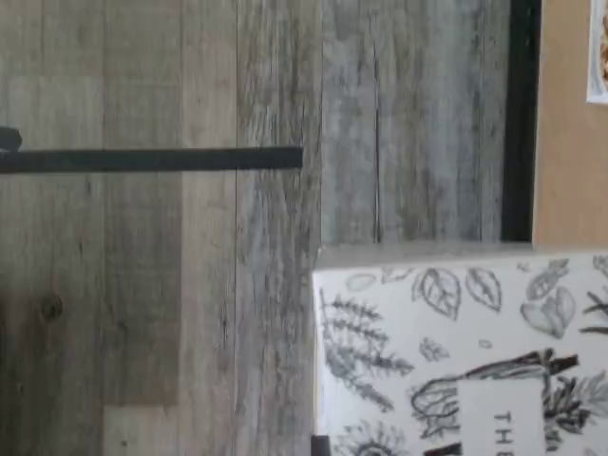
How far off is the surface at <287, 273> from whoever took this picture? No need to be exact.

48 cm

Find which of the surface at <31, 404> and the surface at <532, 180> lies farther from the camera.

The surface at <31, 404>

How long would a straight line from the surface at <31, 404> to the surface at <275, 346> be? No need to be exact.

21 cm

